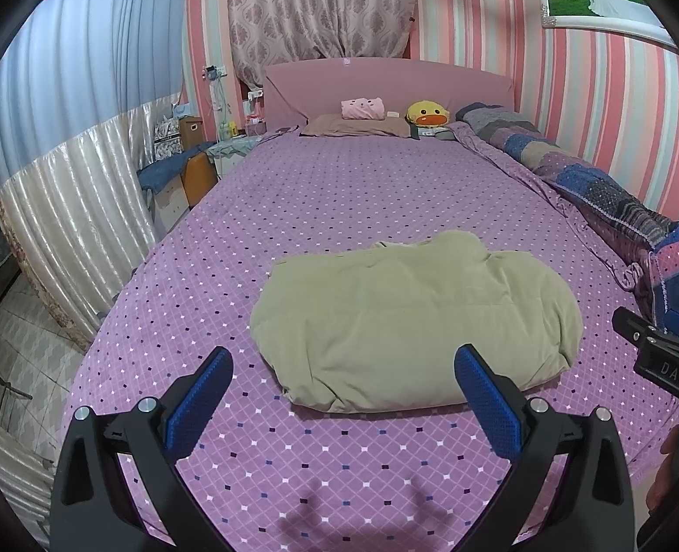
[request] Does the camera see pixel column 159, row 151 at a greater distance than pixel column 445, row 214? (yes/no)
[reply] yes
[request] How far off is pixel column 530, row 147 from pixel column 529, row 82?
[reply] 1.009 metres
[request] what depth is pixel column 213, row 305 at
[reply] 0.507 metres
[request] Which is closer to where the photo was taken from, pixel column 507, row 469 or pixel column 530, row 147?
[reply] pixel column 507, row 469
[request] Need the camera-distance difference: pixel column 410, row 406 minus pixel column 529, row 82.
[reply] -0.936 metres
